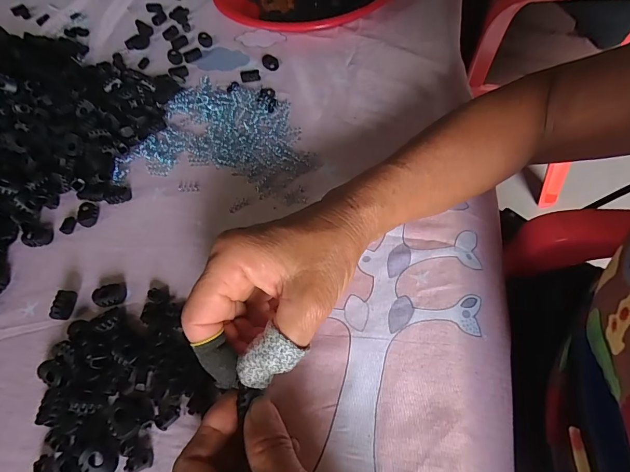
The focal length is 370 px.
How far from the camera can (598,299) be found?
0.763ft

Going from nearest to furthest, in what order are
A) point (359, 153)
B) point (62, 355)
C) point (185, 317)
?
point (185, 317) < point (62, 355) < point (359, 153)

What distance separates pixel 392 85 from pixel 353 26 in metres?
0.128

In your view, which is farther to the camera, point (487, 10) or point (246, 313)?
point (487, 10)

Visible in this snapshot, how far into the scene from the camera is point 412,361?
0.243m

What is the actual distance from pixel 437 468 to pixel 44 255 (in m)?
0.337

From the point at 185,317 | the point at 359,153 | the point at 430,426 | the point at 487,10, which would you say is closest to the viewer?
the point at 185,317

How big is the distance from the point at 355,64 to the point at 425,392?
0.358 meters

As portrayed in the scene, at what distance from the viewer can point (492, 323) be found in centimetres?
27.0

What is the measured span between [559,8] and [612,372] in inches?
21.25

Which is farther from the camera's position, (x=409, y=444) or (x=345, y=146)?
(x=345, y=146)

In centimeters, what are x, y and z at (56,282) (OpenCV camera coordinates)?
(-20.9, 3.8, 30.0)

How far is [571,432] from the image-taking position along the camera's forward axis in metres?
0.225

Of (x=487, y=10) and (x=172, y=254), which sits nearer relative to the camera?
(x=172, y=254)

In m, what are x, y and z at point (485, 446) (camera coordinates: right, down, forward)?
(0.102, 0.126, 0.222)

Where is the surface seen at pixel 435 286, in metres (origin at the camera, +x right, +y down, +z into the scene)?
(0.088, 0.037, 0.271)

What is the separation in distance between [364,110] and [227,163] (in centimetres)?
15.0

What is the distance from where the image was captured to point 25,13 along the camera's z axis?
1.865 feet

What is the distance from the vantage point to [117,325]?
269 millimetres

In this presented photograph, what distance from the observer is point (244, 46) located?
47.0 cm

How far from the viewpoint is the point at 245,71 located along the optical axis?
1.403 ft

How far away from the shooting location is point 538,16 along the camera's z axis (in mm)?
539

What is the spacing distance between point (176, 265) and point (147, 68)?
0.296 meters
